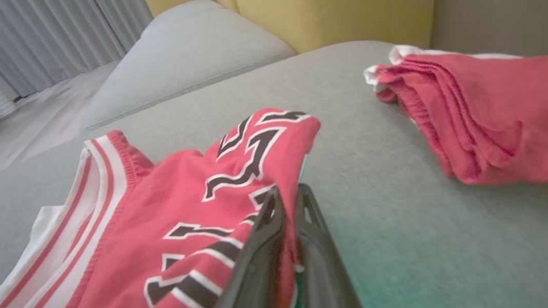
In terms of distance to the camera, which is greater: point (99, 189) or point (11, 150)?
A) point (11, 150)
B) point (99, 189)
A)
i need the depth for point (149, 164)
A) 14.4 in
B) 8.3 in
B)
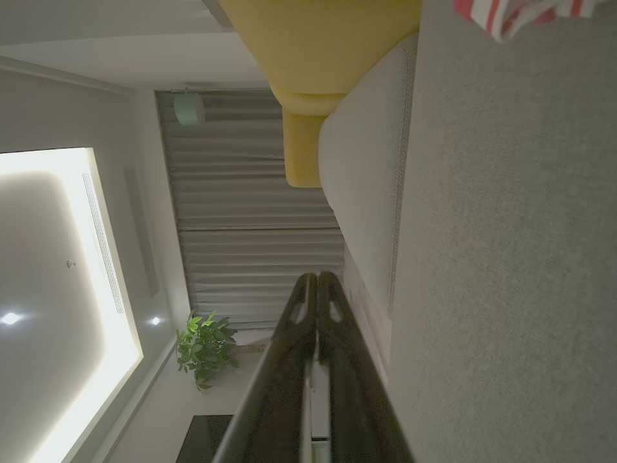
In terms of distance to the camera, which is greater: point (17, 319) or point (89, 87)?
A) point (89, 87)
B) point (17, 319)
A)
i need the depth for point (207, 168)
A) 261.4 in
B) 145.3 in
B)
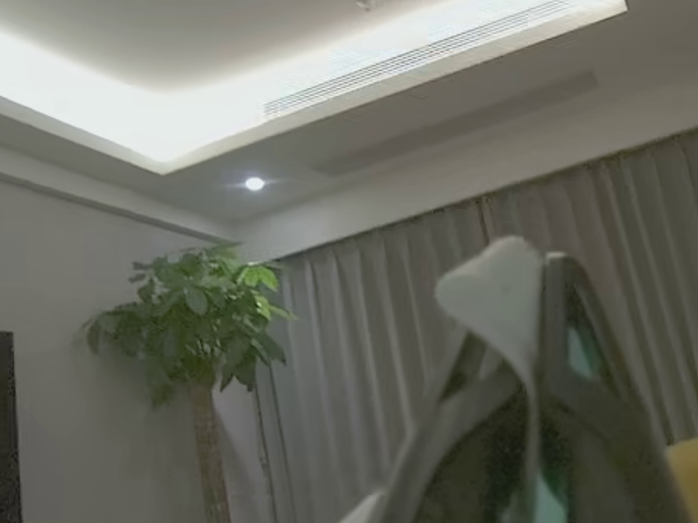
In terms of distance to the camera, which is greater: point (6, 251) or point (166, 226)?
A) point (166, 226)
B) point (6, 251)
A)
i need the depth for point (288, 460)
A) 164.4 in
B) 79.5 in
C) 339.8 in
D) 38.5 in
A)
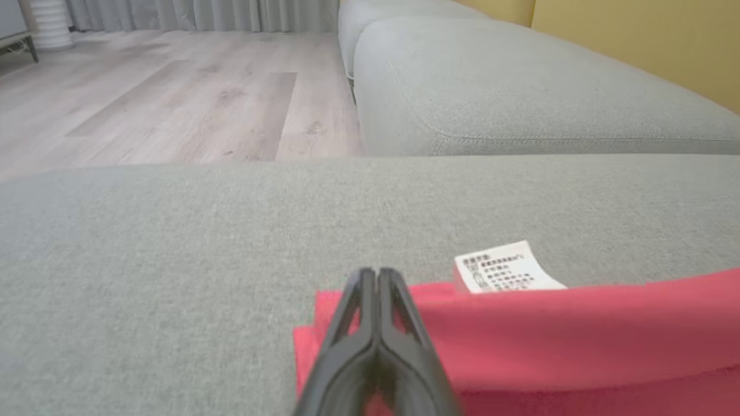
In terms of distance to the camera, which is greater: point (398, 240) or point (528, 7)?
A) point (398, 240)
B) point (528, 7)
B)
i need the depth for point (665, 183)
A) 12.6 in
B) 21.3 in
A)
